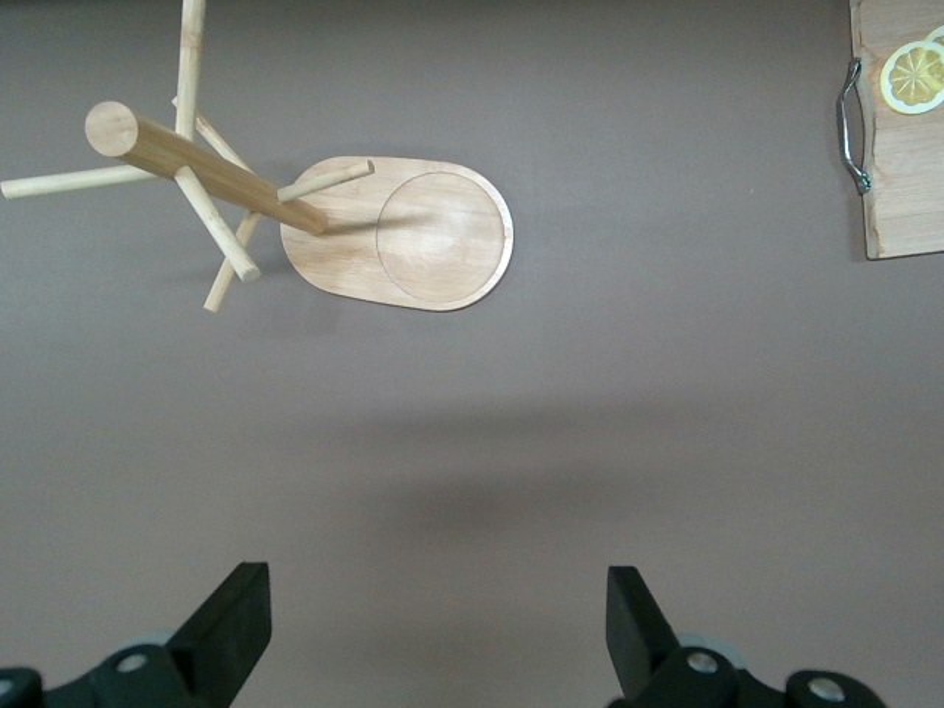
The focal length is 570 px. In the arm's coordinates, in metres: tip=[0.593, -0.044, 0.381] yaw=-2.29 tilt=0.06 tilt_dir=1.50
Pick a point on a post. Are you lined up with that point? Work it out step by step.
Post: at (120, 133)
Where the gripper would land: (485, 375)
Gap right in the image ≈ -0.154 m
Gap up in the image ≈ 0.156 m
Image right, in the arm's axes = (cos(yaw), sin(yaw)) = (cos(-2.29), sin(-2.29)) = (-0.659, -0.752)
Image up, in the arm's axes = (-sin(yaw), cos(yaw)) = (0.752, -0.659)
Move = gap right × image right + gap up × image up = -0.154 × (-0.659, -0.752) + 0.156 × (0.752, -0.659) = (0.219, 0.013) m
New position = tip + move = (0.593, -0.044) + (0.219, 0.013) = (0.812, -0.031) m
Length of the move = √(0.219² + 0.013²) = 0.219 m
Lined up (within 0.02 m)? 0.219 ≥ 0.02, so no
